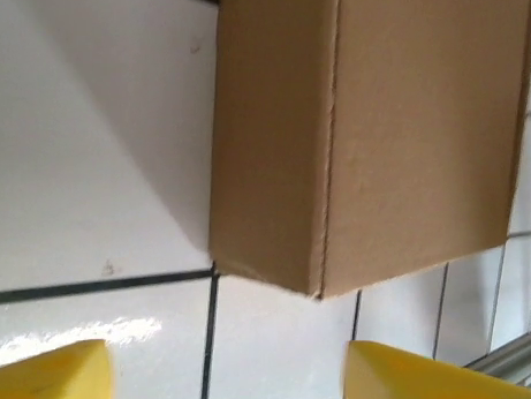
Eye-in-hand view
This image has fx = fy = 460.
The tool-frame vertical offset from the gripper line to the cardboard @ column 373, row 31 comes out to 55 millimeters up.
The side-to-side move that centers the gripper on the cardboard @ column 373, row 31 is 47 millimeters to the right.
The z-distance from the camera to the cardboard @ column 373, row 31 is 144 millimeters.
